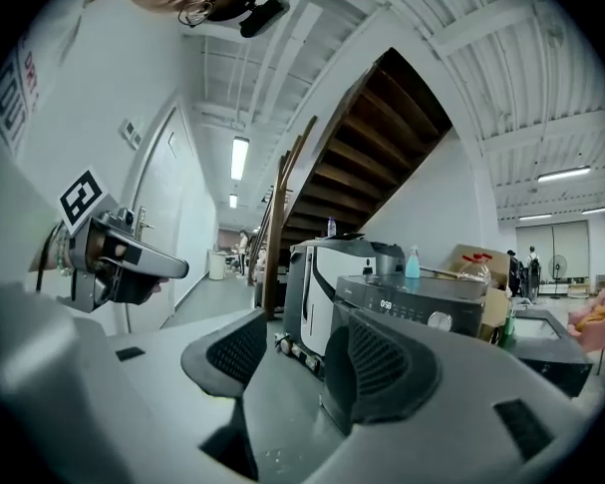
- proximity winner the spot at (283, 118) vs the washing machine @ (414, 296): the washing machine @ (414, 296)
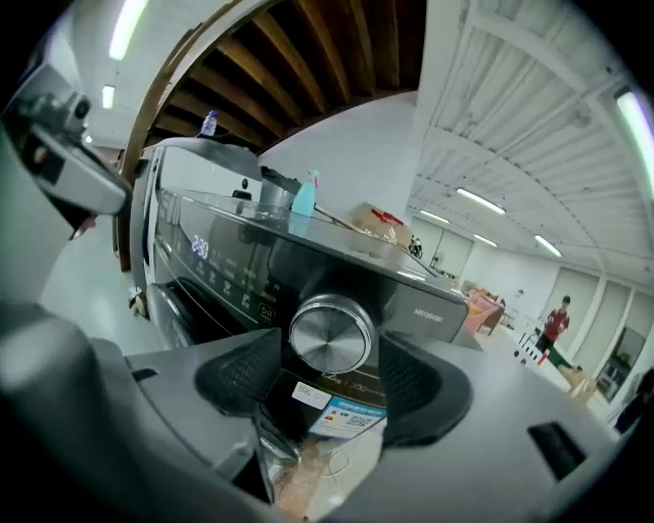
- proximity winner the spot at (384, 178) vs the dial @ (330, 334): the dial @ (330, 334)
